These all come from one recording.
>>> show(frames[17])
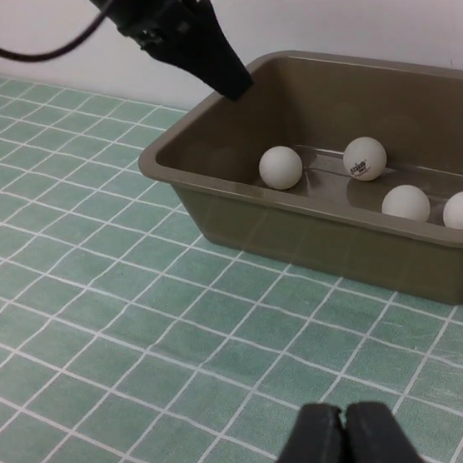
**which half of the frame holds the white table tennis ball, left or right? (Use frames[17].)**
right

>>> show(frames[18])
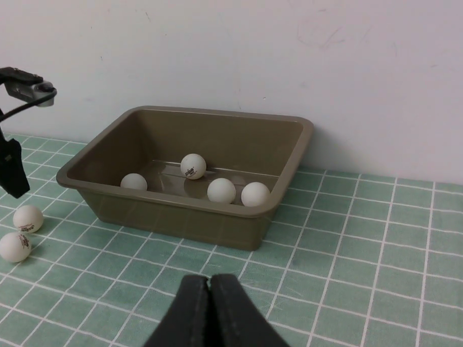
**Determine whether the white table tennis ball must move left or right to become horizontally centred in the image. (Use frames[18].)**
right

